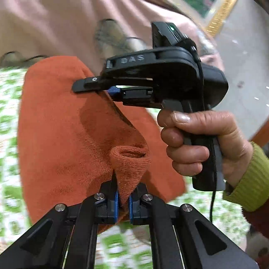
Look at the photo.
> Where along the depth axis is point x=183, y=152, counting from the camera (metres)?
About 0.11m
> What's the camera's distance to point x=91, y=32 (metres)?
About 0.24m
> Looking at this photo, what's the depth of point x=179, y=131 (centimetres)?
About 11cm
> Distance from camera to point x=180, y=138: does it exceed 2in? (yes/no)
Yes
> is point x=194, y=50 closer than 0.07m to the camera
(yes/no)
No
